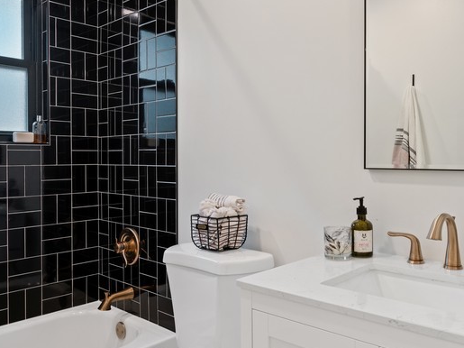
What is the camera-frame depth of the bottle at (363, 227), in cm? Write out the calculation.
Edges: (361, 197), (362, 258)
Physical size across the view ≈ 18.3 cm
Size in the image = √((362 - 361)² + (258 - 197)²) = 61 px
Focal length ≈ 430 px
Distance from the camera = focal length × physical size / size in the image = 430 × 18.3 / 61 = 129.0 cm
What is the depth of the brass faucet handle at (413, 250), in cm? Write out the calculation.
Edges: (395, 231), (421, 264)
Physical size across the view ≈ 11.9 cm
Size in the image = √((421 - 395)² + (264 - 231)²) = 42 px
Distance from the camera = focal length × physical size / size in the image = 430 × 11.9 / 42 = 121.8 cm
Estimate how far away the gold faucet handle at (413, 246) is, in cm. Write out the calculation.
Edges: (388, 231), (424, 263)
Physical size across the view ≈ 13.8 cm
Size in the image = √((424 - 388)² + (263 - 231)²) = 48 px
Distance from the camera = focal length × physical size / size in the image = 430 × 13.8 / 48 = 123.6 cm
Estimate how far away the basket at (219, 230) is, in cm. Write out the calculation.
Edges: (190, 233), (247, 233)
Physical size across the view ≈ 21.6 cm
Size in the image = 247 - 190 = 57 px
Distance from the camera = focal length × physical size / size in the image = 430 × 21.6 / 57 = 162.9 cm
